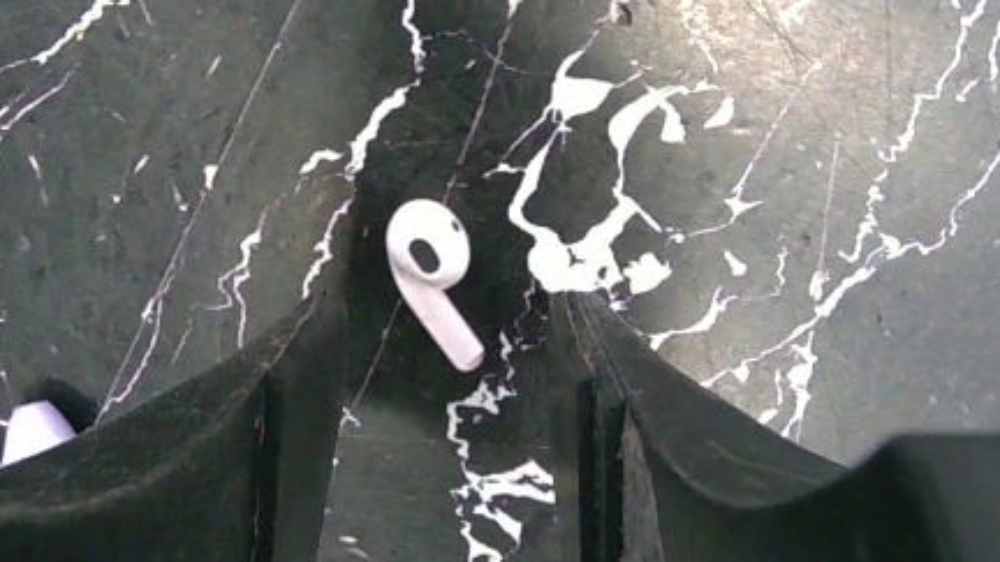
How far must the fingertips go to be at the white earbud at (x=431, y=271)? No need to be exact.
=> About 13 millimetres
